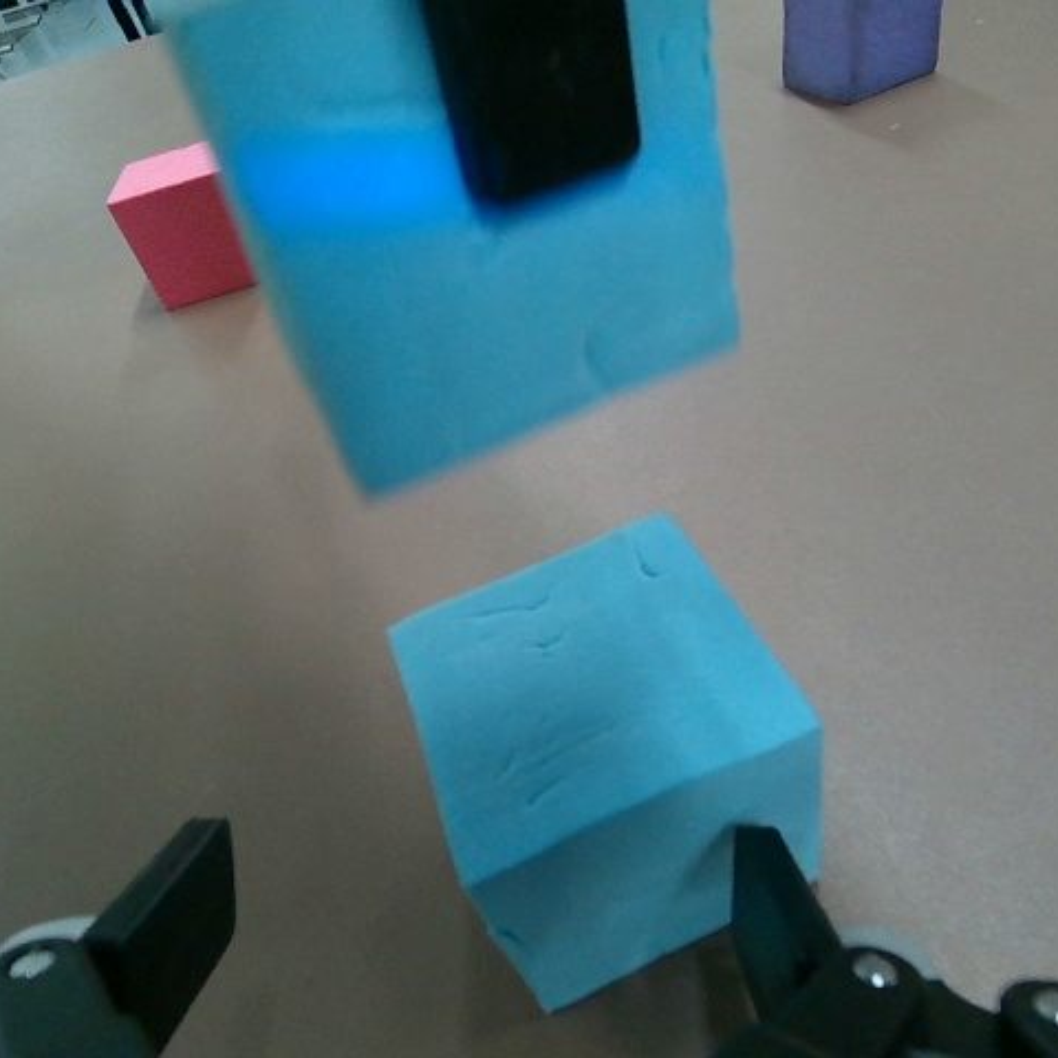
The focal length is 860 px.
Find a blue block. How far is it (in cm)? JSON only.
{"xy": [609, 717], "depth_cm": 14.3}
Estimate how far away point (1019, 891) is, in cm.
16.3
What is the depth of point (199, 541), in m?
0.296
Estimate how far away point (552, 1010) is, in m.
0.163
